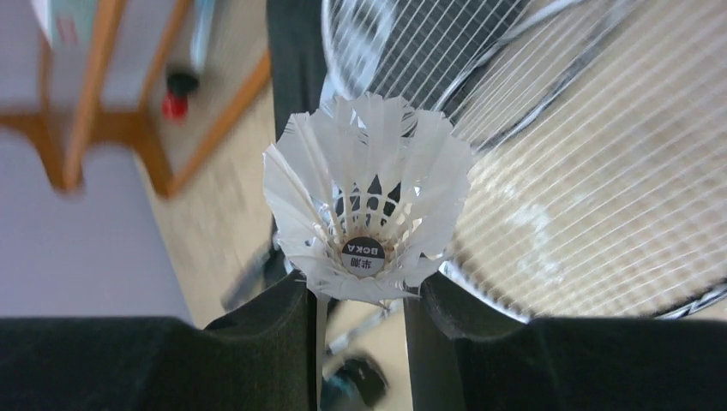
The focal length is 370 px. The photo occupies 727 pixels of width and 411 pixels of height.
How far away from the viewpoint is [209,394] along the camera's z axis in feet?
0.129

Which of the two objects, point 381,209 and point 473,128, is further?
point 473,128

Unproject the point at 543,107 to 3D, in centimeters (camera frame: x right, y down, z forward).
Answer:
(11.4, -6.9, 24.4)

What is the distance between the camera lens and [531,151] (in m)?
0.258

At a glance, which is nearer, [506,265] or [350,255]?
[350,255]

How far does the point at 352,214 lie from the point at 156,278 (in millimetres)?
852

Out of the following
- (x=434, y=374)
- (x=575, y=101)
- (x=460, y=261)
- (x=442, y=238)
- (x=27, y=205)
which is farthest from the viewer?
(x=27, y=205)

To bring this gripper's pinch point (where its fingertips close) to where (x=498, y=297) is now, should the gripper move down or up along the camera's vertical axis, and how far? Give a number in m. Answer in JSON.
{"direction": "down", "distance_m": 0.055}

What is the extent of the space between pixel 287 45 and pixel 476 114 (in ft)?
0.614

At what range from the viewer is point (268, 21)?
0.339 metres

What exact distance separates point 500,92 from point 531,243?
4.39 inches

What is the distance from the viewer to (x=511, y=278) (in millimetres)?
290

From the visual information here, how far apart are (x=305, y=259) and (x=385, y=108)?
0.048m

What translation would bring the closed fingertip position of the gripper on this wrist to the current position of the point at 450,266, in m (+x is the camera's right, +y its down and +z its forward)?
(0.071, 0.033, 0.173)

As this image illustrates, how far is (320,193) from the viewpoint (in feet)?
0.335

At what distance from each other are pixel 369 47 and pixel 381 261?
0.256 metres

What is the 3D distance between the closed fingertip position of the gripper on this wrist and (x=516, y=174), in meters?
0.165

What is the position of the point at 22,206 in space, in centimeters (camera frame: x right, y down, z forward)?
(-65.0, -0.9, 68.8)

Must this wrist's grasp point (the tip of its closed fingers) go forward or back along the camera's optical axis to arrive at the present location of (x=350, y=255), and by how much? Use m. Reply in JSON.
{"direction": "back", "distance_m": 0.045}

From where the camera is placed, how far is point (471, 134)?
0.280m

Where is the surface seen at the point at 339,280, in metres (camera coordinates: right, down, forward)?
(-0.008, 0.019, 0.101)

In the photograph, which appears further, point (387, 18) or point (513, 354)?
point (387, 18)

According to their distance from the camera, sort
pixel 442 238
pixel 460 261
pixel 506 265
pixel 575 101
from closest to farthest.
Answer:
1. pixel 442 238
2. pixel 575 101
3. pixel 506 265
4. pixel 460 261

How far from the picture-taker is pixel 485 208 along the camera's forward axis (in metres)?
0.290

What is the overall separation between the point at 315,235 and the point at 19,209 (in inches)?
33.99

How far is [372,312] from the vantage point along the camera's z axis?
405 millimetres

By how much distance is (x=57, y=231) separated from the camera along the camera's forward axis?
71.2 centimetres
